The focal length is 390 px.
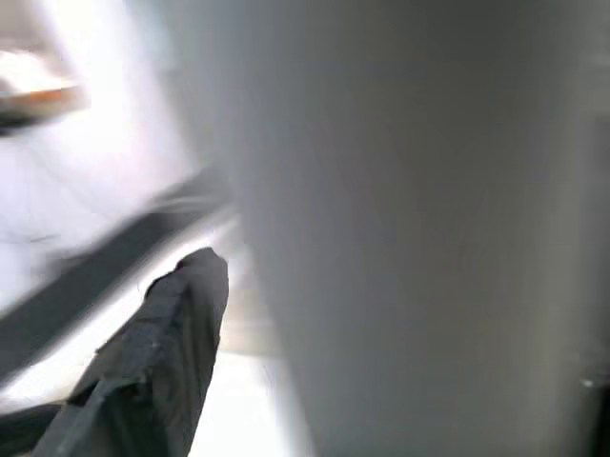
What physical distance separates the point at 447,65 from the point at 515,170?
0.07 meters

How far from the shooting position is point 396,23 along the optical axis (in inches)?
2.51

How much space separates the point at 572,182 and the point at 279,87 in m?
0.07

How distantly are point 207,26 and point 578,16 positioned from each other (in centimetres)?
11.2

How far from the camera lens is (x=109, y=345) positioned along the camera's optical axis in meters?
0.07

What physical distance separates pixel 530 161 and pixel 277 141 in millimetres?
88

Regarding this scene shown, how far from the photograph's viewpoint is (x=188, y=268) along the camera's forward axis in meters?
0.09

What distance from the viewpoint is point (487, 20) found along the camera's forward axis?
79 millimetres

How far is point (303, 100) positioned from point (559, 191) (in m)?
0.08

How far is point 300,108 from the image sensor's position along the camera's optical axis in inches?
3.84

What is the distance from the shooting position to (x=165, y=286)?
0.08m

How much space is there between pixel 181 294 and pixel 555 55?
0.356 ft

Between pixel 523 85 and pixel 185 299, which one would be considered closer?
pixel 185 299

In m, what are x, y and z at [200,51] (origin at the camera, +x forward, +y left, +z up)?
(0.074, 0.020, 0.035)

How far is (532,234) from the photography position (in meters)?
0.13

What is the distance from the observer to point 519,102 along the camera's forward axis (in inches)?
4.61

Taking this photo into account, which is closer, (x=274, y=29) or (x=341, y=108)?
(x=274, y=29)

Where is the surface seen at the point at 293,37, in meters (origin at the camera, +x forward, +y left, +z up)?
(0.067, 0.002, 0.034)

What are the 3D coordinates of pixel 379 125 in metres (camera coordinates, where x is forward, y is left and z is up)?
(0.117, -0.023, 0.032)

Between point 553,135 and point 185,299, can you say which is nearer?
point 185,299

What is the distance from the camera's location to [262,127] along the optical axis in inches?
3.24
